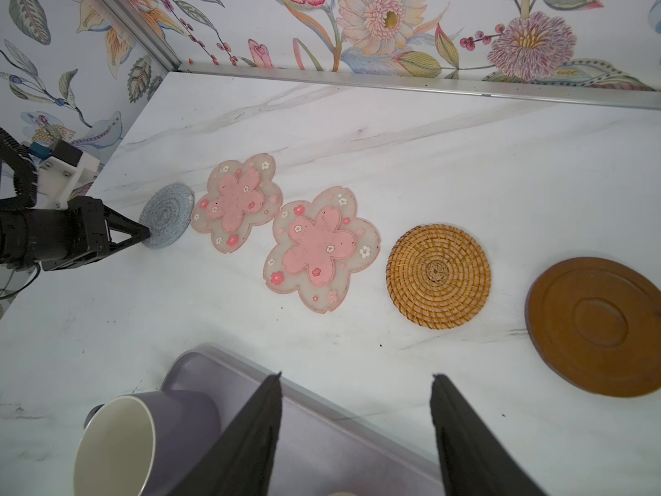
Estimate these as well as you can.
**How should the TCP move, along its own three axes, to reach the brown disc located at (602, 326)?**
21.5 centimeters right, then 8.5 centimeters down, then 12.3 centimeters forward

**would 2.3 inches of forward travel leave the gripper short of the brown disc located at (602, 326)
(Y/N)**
Y

